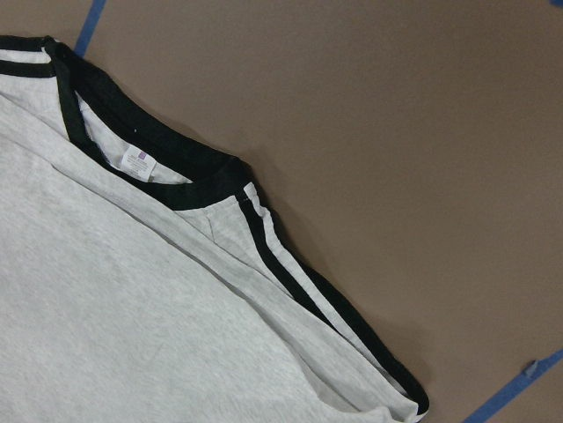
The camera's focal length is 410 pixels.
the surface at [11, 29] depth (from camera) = 12.7 inches
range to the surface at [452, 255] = 10.4 inches
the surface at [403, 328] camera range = 11.2 inches
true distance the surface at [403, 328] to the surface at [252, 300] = 4.4 inches
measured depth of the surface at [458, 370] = 11.0 inches
